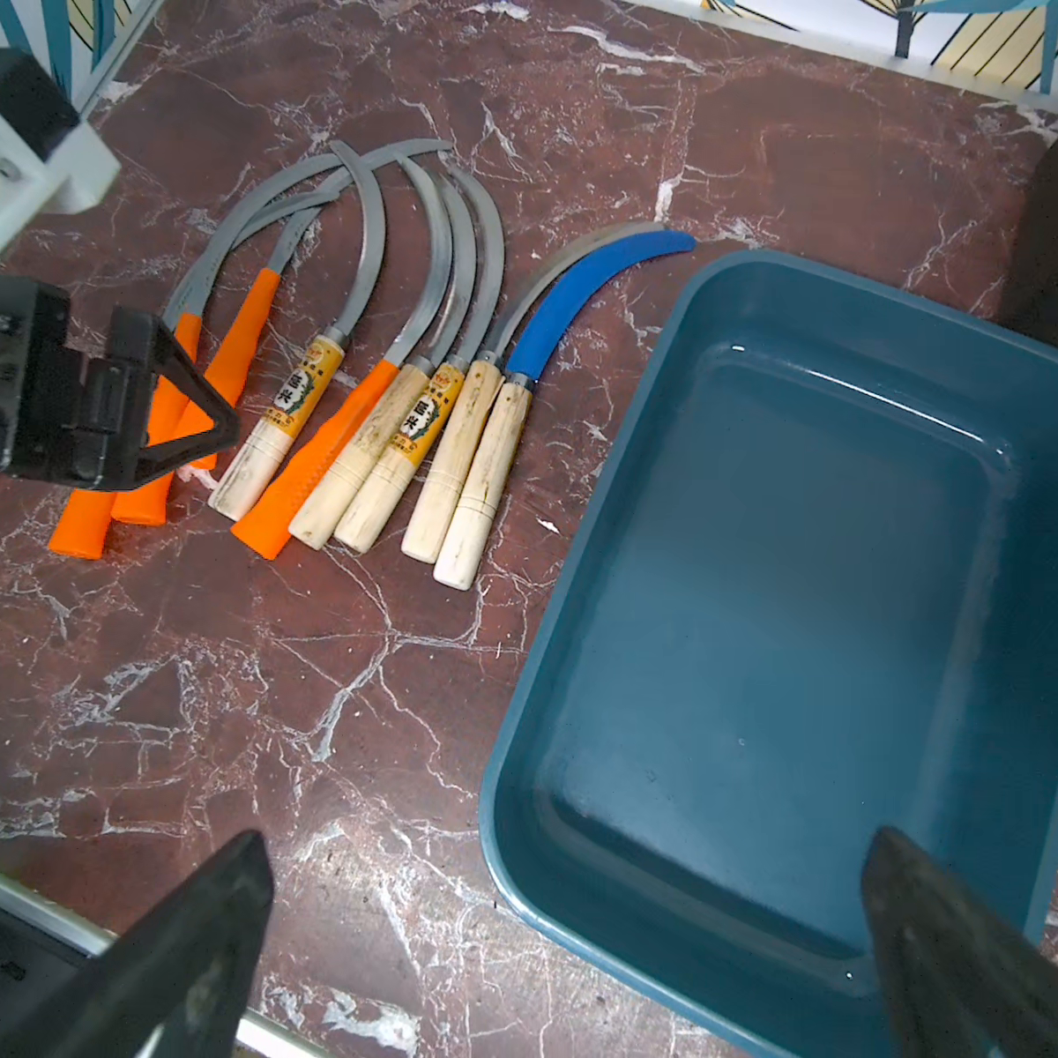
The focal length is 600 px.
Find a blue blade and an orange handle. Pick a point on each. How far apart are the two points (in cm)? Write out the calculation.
Blue blade: pixel (587, 277), depth ≈ 41.8 cm
Orange handle: pixel (264, 526), depth ≈ 37.2 cm
Offset across the image ≈ 26.1 cm
Depth offset = 41.8 - 37.2 = 4.6 cm
Distance = √(offset across the image² + depth offset²) = √(26.1² + 4.6²) = 26.5 cm
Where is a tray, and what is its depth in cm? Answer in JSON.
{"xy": [816, 655], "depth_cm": 35.3}
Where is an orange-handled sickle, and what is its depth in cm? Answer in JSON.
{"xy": [87, 534], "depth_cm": 37.6}
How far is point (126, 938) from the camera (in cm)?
7.1
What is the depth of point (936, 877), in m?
0.081
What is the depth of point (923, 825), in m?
0.327
